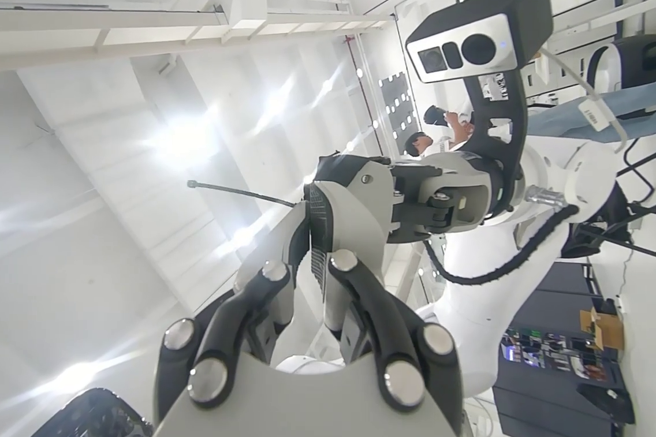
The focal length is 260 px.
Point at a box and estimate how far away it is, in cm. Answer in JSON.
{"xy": [606, 327], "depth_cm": 312.2}
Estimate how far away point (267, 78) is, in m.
5.25
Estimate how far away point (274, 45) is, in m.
5.40
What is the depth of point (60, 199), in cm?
365.5
